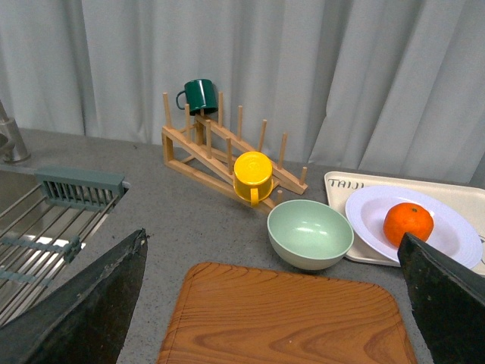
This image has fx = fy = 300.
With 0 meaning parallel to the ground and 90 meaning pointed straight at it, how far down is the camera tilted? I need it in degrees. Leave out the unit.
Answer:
33
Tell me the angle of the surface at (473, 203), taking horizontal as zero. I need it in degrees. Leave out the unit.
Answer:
1
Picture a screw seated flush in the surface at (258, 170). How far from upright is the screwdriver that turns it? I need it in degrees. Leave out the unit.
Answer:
37
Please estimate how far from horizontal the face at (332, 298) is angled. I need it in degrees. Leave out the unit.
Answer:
1
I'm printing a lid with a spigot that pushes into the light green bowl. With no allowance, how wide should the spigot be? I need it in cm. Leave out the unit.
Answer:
13.0
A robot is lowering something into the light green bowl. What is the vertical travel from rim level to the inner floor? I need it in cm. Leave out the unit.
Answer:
4.8
